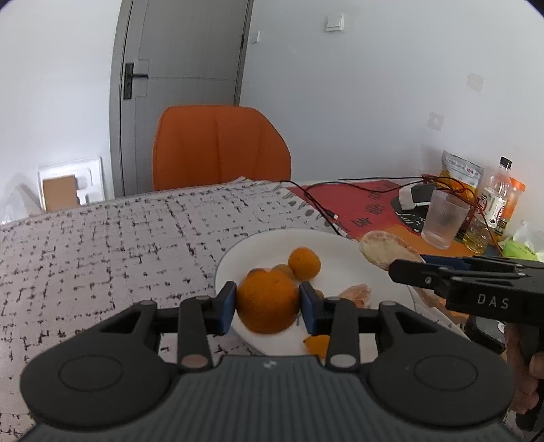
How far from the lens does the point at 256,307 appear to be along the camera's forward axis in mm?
120

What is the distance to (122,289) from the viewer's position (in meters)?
0.235

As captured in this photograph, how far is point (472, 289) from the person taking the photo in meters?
0.105

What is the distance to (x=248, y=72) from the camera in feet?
4.814

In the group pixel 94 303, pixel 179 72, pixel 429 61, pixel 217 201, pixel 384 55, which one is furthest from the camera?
pixel 179 72

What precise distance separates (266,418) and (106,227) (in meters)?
0.380

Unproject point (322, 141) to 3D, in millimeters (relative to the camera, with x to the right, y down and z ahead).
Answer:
(239, -391, 1094)

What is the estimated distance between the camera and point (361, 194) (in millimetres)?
622

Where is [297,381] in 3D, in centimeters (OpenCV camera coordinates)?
(0.7, 3.7, 5.2)

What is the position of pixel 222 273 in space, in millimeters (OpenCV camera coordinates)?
(-45, 45, 240)

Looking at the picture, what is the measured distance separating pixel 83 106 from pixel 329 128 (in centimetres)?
140.1

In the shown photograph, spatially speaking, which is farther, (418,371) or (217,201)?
(217,201)

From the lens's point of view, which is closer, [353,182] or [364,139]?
[353,182]

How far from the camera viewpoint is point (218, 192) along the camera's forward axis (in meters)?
0.491

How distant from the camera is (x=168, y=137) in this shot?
2.028ft

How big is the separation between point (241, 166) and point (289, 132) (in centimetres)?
58.4

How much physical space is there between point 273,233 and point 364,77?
0.855 m

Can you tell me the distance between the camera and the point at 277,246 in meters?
0.305

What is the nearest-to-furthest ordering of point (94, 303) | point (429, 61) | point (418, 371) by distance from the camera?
point (418, 371) → point (94, 303) → point (429, 61)

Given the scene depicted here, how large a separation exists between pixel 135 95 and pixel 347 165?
128.3cm

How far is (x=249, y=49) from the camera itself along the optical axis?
1.411 meters

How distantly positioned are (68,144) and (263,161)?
50.20 inches

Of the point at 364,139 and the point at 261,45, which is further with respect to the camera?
the point at 261,45
